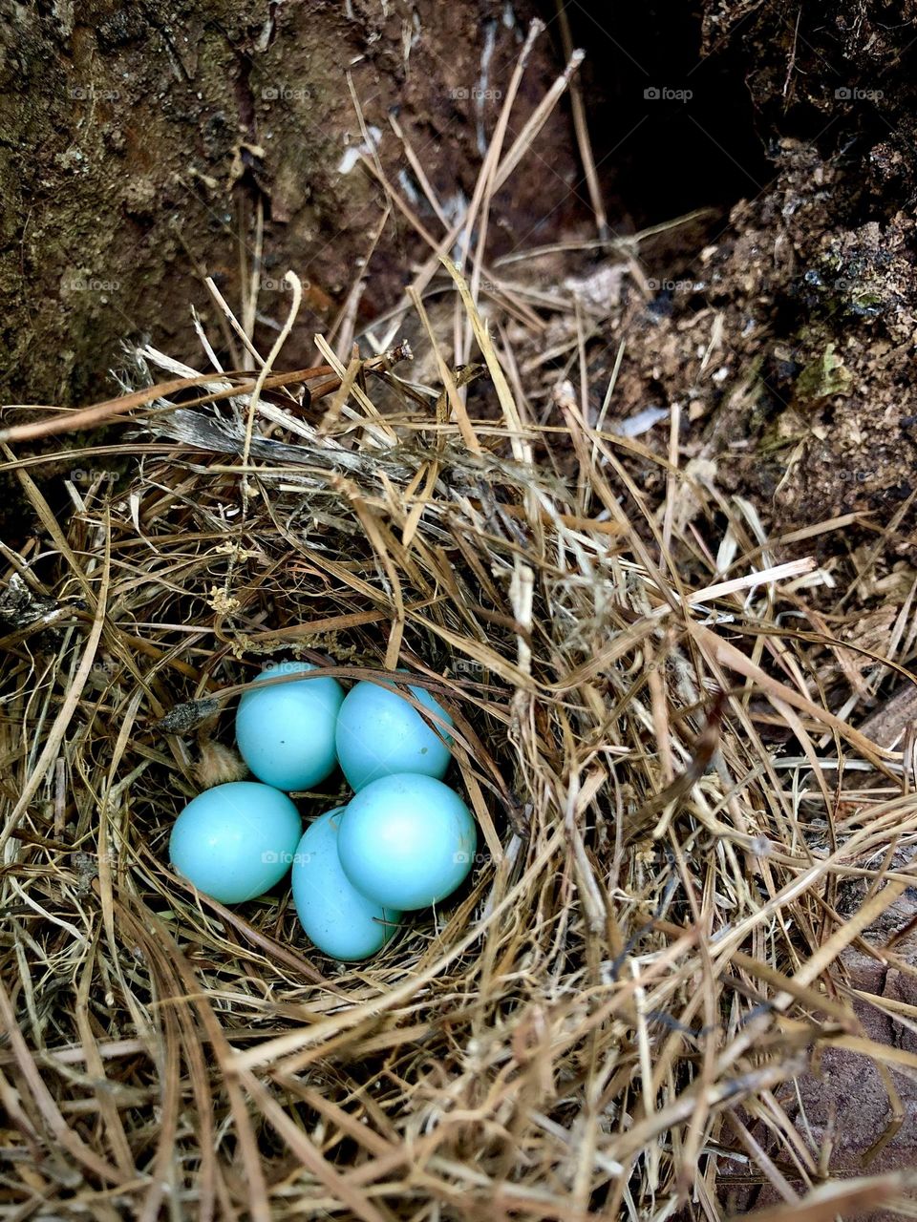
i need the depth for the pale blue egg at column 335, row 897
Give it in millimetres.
Depth: 174 millimeters.
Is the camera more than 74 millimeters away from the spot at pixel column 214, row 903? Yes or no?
yes
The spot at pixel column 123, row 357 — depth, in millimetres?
Maybe 193 millimeters.
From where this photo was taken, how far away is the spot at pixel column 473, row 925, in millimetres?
It's about 171 millimeters away.
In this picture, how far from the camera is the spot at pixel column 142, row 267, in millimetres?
192 millimeters.
